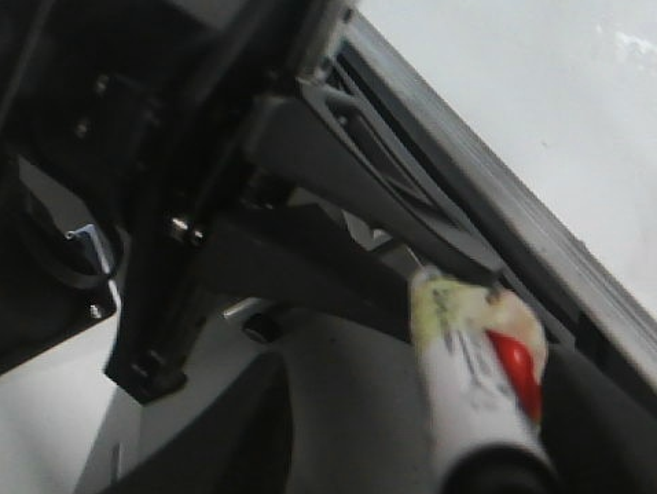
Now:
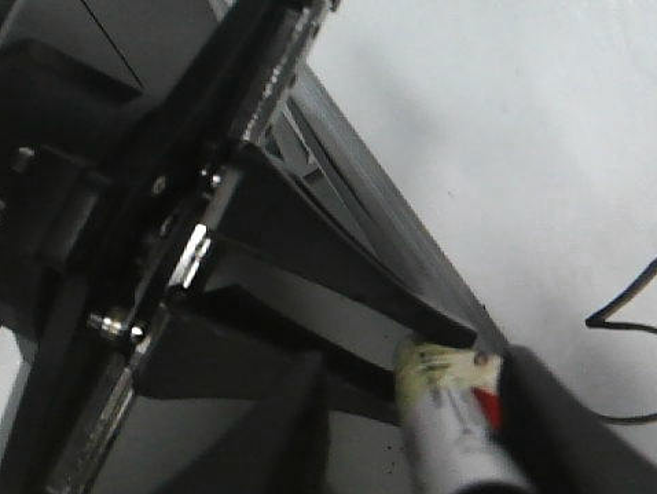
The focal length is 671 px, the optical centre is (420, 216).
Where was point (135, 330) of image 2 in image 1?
moved
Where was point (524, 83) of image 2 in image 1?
[615, 30]
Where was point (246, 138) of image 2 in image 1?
moved
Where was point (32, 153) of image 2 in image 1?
moved
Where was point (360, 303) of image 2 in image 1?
moved
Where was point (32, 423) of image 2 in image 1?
moved
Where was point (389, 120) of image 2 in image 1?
[485, 91]
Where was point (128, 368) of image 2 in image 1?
moved
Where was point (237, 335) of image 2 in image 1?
moved
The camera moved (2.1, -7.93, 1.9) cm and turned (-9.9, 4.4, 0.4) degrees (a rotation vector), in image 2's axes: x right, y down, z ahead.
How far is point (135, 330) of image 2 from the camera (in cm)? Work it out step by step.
Match in image 1: it moved, so can't triangulate
Depth ≈ 16.3 cm
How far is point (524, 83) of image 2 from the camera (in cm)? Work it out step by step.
Match in image 1: (615, 30)
Lens distortion: small
Corrected for the turn = (615, 30) rotated by (9.9, -4.4, -0.4) degrees = (569, -99)
Parallax in y = -99 - 83 = -182 px
Pixels from centre = -99 - 216 = -315 px
Depth = (focal length · move down - pixels from centre · move ahead) / parallax = (671 · (-7.93) - (-315) · 1.9) / (-182) = (-5321.03 - (-598.5)) / (-182) = -4722.53 / (-182) = 25.9 cm
